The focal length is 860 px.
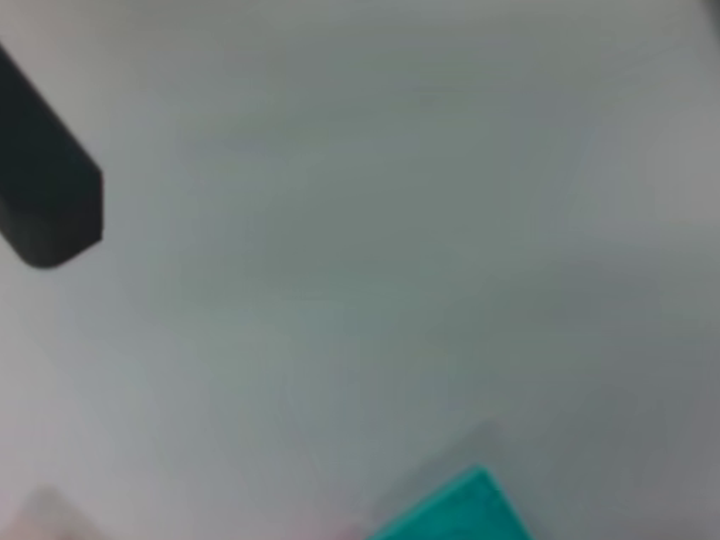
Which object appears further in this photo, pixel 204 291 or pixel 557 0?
pixel 557 0

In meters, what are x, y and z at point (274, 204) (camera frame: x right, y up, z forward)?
(-0.023, 0.017, 0.227)

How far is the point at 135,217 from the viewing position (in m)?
0.224

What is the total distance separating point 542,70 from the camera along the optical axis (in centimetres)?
24.5

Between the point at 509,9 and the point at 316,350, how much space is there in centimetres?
11.7

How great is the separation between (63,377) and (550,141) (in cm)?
14.1

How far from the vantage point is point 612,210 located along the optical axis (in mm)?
228

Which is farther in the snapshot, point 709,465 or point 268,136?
point 268,136

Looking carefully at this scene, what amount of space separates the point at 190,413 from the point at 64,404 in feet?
0.100

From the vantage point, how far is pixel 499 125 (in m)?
0.238

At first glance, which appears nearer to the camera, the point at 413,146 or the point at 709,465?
the point at 709,465

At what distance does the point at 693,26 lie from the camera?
0.821 ft

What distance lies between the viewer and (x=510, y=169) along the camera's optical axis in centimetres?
23.2

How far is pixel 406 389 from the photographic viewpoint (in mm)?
209

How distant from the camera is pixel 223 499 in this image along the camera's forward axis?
0.197m

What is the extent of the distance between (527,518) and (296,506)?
0.053 m

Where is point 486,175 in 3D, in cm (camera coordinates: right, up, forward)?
(3.4, 2.5, 23.2)

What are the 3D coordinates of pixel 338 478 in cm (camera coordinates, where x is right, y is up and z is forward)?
(-0.5, -4.9, 20.0)

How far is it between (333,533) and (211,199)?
0.091 meters

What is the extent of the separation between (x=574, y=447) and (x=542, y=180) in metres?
0.071

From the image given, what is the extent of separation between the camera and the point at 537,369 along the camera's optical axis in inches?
8.32
